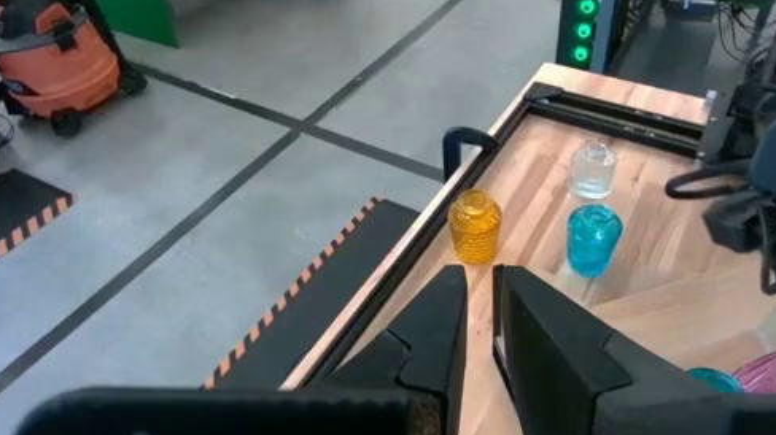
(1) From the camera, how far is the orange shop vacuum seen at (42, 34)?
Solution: 93 inches
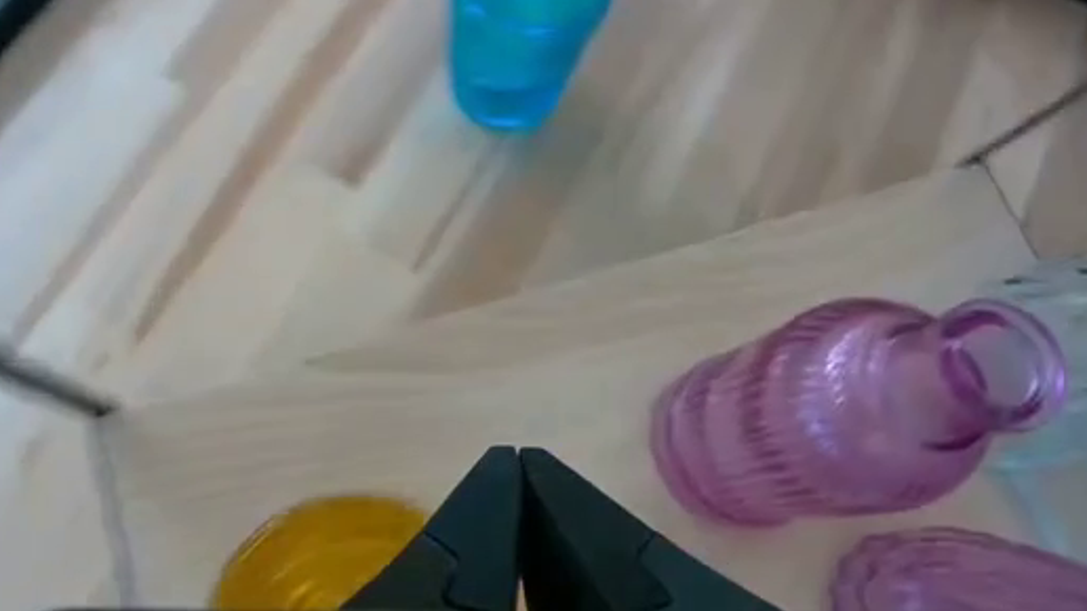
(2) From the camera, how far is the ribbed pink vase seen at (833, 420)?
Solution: 7 inches
